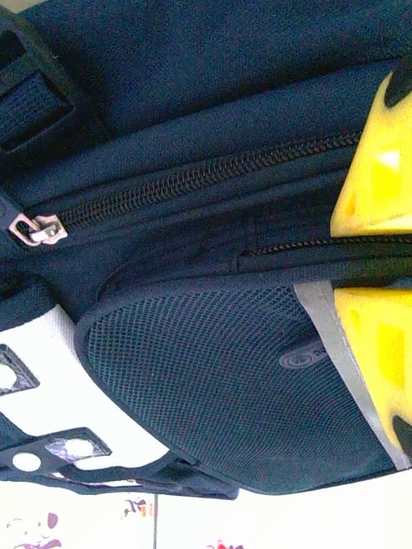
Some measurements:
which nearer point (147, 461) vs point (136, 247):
point (136, 247)
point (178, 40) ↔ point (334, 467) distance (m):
0.234
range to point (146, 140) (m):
0.128
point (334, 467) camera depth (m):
0.214
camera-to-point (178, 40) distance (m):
0.131
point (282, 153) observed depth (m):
0.112
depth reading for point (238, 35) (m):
0.129
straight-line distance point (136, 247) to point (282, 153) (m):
0.060
